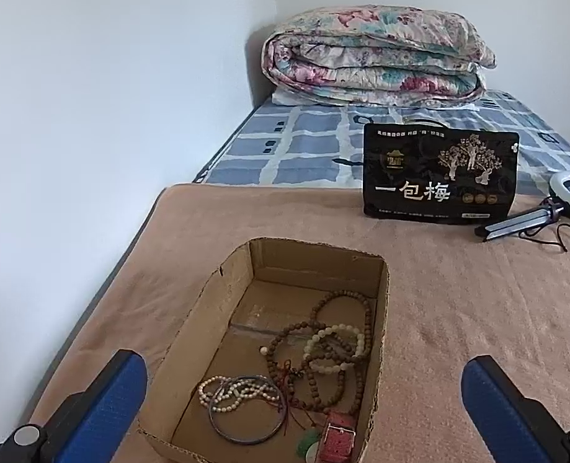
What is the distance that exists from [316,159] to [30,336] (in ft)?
2.058

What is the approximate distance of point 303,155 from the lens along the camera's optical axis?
83.0 cm

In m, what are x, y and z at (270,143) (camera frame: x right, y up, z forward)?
(-0.038, 0.218, 0.934)

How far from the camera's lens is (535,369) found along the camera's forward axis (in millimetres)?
322

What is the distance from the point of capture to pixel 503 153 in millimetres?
486

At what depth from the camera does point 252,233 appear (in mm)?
565

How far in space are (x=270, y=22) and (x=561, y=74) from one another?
1.332m

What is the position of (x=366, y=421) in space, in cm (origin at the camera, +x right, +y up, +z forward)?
(6.0, -14.1, 25.5)

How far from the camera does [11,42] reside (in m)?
0.290

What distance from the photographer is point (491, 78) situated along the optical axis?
1427 mm

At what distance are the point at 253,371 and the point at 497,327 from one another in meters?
0.274

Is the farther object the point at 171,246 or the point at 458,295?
the point at 171,246

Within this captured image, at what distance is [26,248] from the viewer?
13.93 inches

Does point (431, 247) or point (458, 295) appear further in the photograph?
point (431, 247)

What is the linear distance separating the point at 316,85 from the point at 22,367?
1.076m

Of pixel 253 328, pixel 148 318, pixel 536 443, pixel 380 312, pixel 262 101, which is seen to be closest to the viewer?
pixel 536 443

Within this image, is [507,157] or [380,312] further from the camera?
[507,157]

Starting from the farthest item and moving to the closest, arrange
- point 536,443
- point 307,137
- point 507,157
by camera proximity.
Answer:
point 307,137 > point 507,157 > point 536,443

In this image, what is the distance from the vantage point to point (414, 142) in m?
0.515

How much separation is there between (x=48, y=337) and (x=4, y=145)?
0.225m

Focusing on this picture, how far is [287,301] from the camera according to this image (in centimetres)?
43.6

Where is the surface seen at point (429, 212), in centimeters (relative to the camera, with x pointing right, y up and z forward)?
(21.9, 3.1, 55.2)

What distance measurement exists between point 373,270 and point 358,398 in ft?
0.478
